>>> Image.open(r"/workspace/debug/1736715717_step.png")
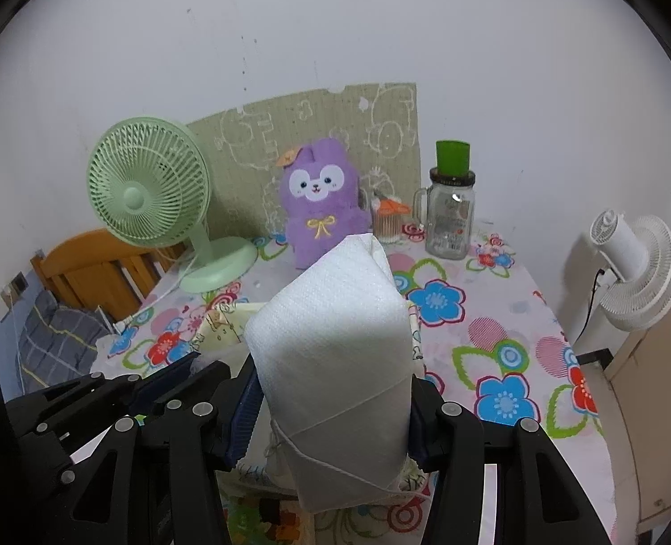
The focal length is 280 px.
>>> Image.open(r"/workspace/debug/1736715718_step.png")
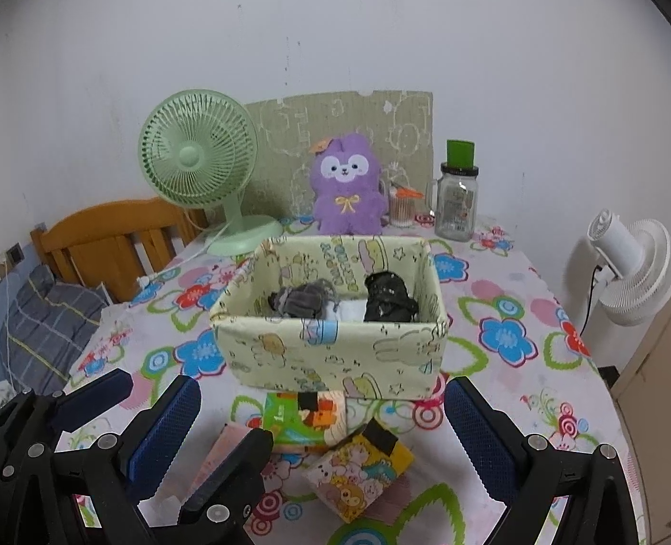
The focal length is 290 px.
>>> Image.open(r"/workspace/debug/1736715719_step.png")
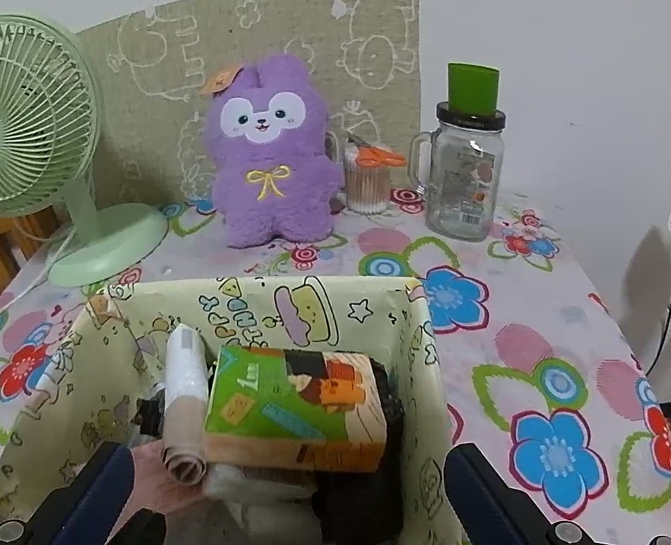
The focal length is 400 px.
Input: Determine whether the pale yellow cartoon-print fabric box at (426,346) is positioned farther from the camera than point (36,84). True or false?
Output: false
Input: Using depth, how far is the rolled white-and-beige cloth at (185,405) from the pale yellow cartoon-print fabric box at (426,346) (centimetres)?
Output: 11
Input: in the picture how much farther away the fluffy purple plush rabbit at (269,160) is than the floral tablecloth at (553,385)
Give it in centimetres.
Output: 13
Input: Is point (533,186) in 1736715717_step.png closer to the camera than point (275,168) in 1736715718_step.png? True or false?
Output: true
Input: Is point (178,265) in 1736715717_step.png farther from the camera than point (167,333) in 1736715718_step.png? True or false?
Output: true
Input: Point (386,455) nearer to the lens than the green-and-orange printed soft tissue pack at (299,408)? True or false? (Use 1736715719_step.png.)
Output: false
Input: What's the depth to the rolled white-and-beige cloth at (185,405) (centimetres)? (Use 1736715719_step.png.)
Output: 16
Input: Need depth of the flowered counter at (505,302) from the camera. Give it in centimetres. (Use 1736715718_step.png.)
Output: 37
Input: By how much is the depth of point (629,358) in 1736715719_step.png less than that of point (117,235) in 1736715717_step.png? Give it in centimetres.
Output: 6
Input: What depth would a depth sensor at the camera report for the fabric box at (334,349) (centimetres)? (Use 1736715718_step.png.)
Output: 22
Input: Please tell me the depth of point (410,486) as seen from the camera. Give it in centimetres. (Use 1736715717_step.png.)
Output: 11
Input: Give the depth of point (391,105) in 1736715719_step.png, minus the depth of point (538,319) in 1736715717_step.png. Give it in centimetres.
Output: 18
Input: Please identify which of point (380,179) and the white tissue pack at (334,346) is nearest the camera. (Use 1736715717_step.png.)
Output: white tissue pack at (334,346)
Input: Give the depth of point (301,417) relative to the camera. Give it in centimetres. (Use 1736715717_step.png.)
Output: 8
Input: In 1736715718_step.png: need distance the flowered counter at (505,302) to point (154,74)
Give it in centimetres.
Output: 88
